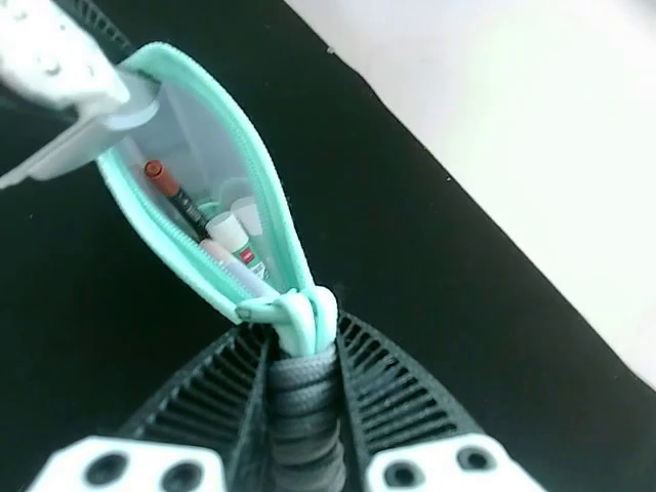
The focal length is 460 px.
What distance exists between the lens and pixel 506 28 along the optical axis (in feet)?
1.357

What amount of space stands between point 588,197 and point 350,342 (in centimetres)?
39.7

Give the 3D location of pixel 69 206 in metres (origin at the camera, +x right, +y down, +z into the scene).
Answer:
(-0.201, -0.030, 0.344)

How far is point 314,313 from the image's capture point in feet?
0.378

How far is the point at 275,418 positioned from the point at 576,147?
40.8 centimetres

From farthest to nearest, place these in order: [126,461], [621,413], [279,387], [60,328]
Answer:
[621,413], [60,328], [279,387], [126,461]

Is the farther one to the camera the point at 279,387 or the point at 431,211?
the point at 431,211

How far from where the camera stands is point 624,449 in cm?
41.5

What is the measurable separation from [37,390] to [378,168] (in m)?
0.319

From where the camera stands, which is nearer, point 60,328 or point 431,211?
point 60,328

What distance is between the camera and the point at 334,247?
1.315ft

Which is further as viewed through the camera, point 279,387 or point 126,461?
point 279,387

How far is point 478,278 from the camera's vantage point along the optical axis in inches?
17.10

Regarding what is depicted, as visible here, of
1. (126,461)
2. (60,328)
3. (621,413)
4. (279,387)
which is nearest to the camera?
(126,461)

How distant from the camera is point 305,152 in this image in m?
0.425

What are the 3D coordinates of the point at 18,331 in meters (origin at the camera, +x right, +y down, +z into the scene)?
(-0.209, 0.055, 0.300)

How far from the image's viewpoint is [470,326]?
41.8cm

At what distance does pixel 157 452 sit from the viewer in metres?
0.073

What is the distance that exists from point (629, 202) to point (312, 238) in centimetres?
28.9

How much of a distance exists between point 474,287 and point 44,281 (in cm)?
34.6

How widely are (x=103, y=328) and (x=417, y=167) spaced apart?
30.6 cm

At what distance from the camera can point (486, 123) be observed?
44.8cm

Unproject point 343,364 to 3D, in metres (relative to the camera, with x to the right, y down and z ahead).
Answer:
(0.001, 0.027, 0.105)
